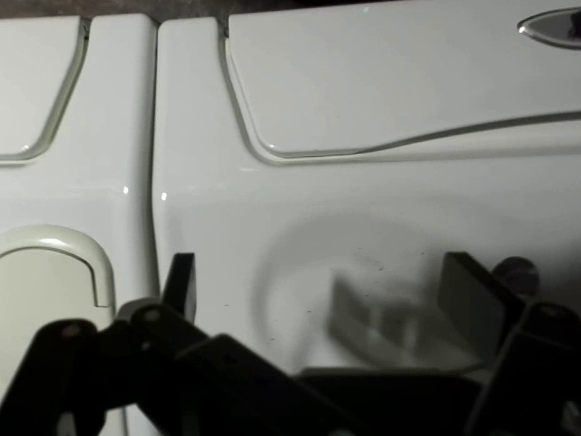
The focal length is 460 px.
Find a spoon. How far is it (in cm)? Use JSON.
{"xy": [516, 273], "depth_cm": 34.3}
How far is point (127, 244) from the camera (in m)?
0.384
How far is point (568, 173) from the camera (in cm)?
33.6
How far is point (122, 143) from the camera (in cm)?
38.3
